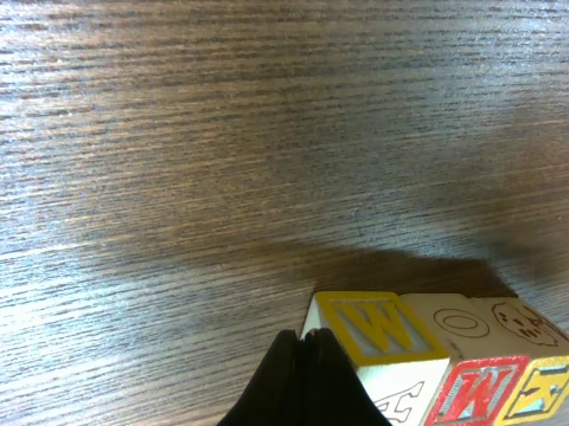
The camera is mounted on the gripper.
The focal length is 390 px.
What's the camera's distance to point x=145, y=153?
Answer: About 3.3 inches.
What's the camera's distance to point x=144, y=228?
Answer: About 3.6 inches.
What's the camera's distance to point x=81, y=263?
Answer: About 3.6 inches.
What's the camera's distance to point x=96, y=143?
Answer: About 3.2 inches.
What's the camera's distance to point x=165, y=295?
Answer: About 4.0 inches.
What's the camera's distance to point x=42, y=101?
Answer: About 3.0 inches.
